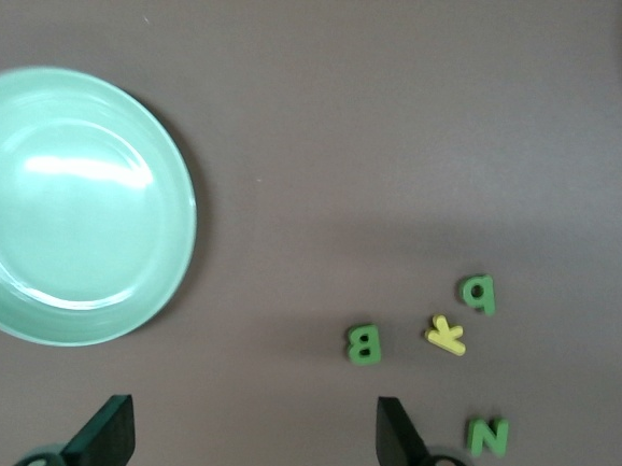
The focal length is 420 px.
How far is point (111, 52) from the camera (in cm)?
30.3
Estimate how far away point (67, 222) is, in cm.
32.0
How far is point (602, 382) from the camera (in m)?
0.349
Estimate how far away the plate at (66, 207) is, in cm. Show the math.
True size ≈ 19.9 cm
Edge pixels: (64, 69), (64, 344)
Apparent size = 344 - 69 = 275 px
Depth = focal length × true size / apparent size = 420 × 19.9 / 275 = 30.4 cm
